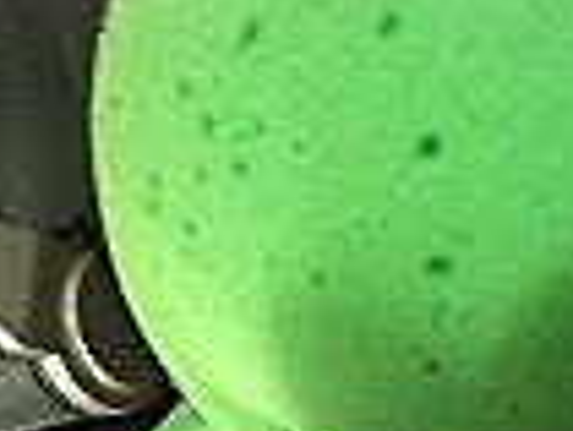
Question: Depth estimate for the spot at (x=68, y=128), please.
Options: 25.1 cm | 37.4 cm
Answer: 37.4 cm

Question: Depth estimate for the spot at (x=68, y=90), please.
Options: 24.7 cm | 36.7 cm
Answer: 36.7 cm

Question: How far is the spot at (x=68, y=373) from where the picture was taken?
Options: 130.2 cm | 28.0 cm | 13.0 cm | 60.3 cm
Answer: 28.0 cm

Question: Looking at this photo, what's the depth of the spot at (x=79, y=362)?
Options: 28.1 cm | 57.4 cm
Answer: 28.1 cm

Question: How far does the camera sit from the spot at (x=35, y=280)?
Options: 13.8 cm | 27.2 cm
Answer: 27.2 cm

